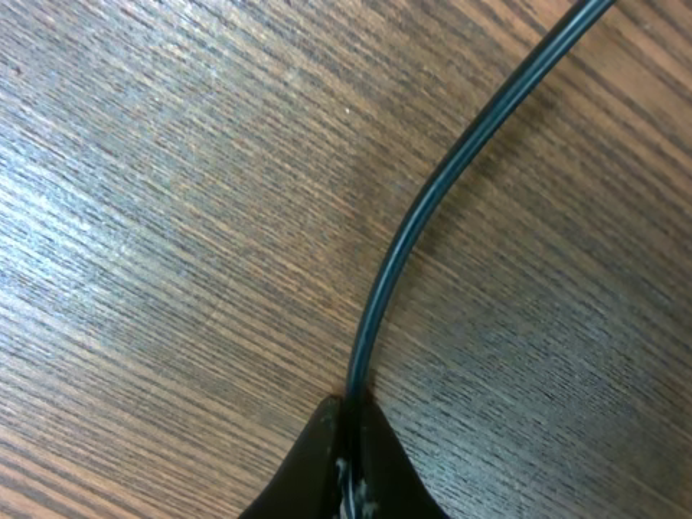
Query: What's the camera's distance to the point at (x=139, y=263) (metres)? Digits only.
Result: 0.087
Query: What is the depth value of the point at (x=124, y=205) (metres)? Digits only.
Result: 0.084
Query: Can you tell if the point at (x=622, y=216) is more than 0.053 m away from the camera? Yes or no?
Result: yes
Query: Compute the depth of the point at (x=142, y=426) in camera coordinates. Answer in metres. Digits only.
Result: 0.100
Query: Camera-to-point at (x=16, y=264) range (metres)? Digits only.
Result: 0.088
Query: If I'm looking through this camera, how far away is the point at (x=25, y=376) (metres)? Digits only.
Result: 0.096
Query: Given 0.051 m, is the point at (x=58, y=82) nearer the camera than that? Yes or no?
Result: no
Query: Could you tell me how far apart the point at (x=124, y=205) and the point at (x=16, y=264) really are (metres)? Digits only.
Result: 0.025
